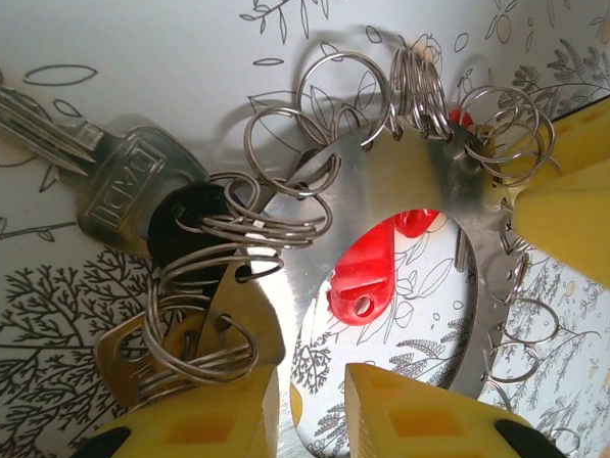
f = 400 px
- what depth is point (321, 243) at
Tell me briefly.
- About 10.2 centimetres from the camera.
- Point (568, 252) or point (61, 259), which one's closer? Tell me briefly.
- Point (61, 259), it seems.
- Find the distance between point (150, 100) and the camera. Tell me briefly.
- 7.8 centimetres from the camera.
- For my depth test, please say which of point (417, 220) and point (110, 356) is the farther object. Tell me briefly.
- Farther: point (417, 220)
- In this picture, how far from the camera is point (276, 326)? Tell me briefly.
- 9.7 centimetres or so.
